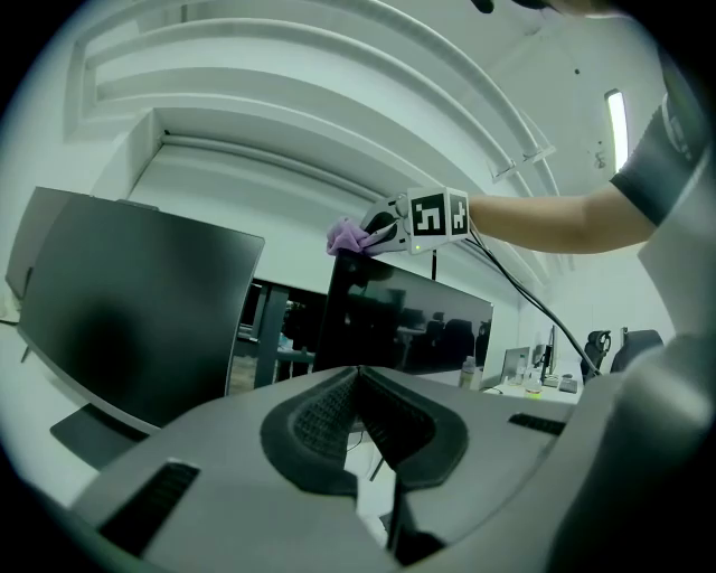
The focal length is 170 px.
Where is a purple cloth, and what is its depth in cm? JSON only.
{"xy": [347, 235], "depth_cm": 31.5}
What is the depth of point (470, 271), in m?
1.266
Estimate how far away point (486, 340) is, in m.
0.533
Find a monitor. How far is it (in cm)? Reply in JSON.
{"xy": [392, 317], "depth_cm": 35.6}
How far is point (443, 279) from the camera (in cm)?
110.3
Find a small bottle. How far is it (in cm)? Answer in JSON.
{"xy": [468, 367], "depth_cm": 47.3}
